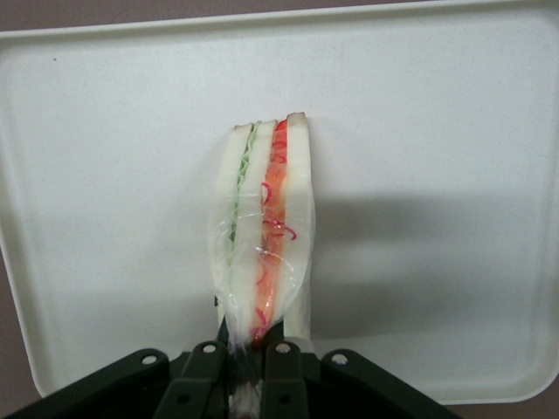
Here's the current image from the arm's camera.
**Quick one: depth of the cream tray at <437, 218> in millimetres? Leave out the unit.**
227

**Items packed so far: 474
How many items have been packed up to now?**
474 items

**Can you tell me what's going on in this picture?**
A black robotic gripper is at a plastic-wrapped sandwich with green and reddish fillings, over a pale tray.

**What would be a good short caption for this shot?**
Wrapped sandwich at a robot gripper

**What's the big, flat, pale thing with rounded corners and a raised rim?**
It's a tray.

